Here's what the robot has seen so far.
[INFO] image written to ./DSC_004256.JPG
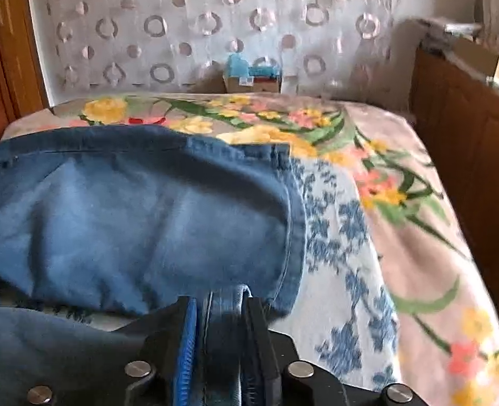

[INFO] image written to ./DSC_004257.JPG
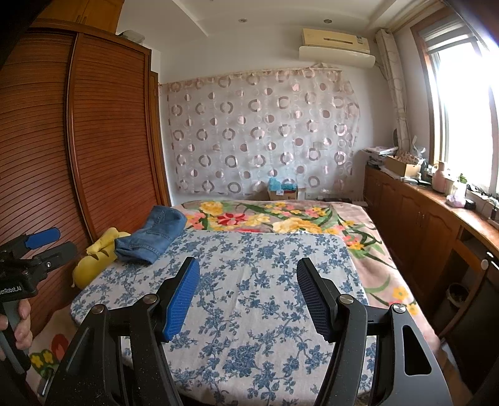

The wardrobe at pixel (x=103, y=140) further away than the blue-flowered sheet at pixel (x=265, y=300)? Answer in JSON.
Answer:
{"result": true}
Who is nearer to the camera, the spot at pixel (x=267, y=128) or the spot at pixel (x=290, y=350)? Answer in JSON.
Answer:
{"result": "spot at pixel (x=290, y=350)"}
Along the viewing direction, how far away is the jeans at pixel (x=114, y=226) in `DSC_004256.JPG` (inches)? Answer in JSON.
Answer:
{"result_in": 9}
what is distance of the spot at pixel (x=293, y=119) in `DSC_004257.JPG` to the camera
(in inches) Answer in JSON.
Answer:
{"result_in": 76}
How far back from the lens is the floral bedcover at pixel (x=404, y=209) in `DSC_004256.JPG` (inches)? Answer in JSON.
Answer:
{"result_in": 28}
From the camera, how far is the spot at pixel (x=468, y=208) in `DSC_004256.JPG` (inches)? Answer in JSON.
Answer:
{"result_in": 49}
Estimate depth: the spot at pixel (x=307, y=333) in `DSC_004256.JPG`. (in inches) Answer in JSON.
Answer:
{"result_in": 7}
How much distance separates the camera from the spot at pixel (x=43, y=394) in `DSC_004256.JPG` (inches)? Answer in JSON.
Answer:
{"result_in": 2}
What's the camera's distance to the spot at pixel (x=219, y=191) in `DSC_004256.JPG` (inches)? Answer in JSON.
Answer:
{"result_in": 11}
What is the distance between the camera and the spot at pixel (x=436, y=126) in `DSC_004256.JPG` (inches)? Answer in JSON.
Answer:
{"result_in": 60}
